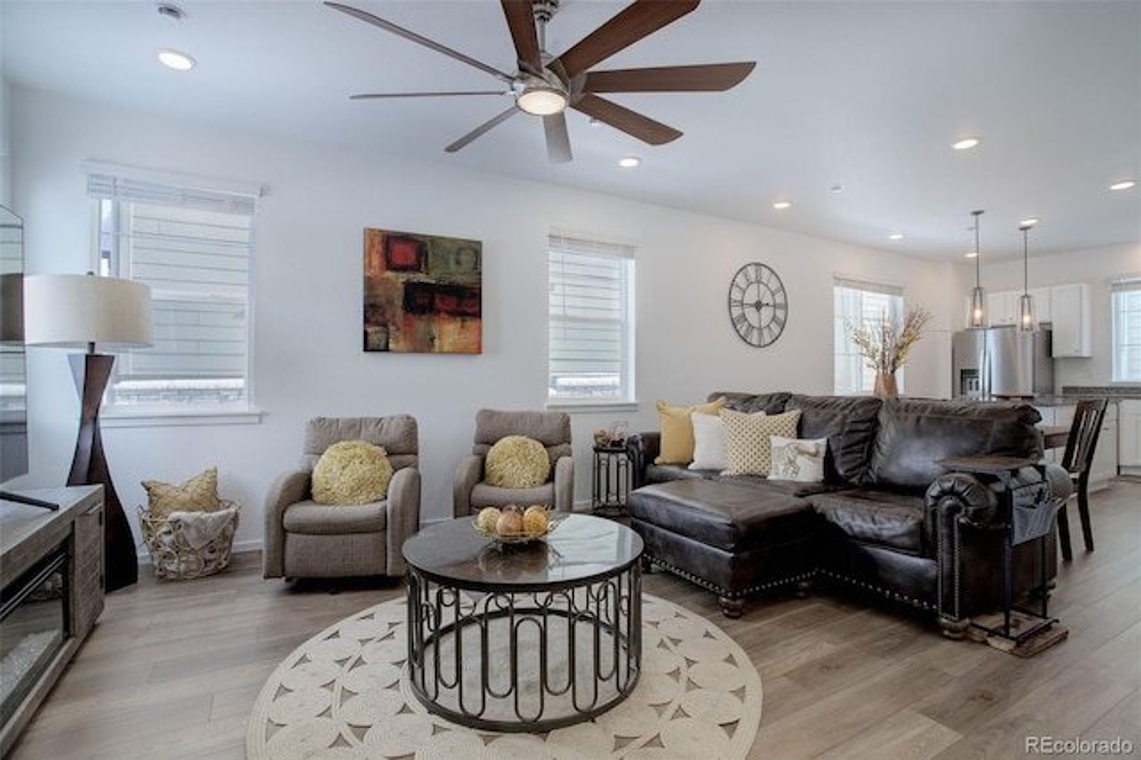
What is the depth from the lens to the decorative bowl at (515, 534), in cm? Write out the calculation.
Edge pixels: (473, 526), (559, 526)
Actual size parallel to the image plane ~ 32.0 cm
Apparent size = 559 - 473 = 86 px
Focal length ~ 550 px
Distance = focal length * actual size / apparent size = 550 * 32.0 / 86 = 204.7 cm
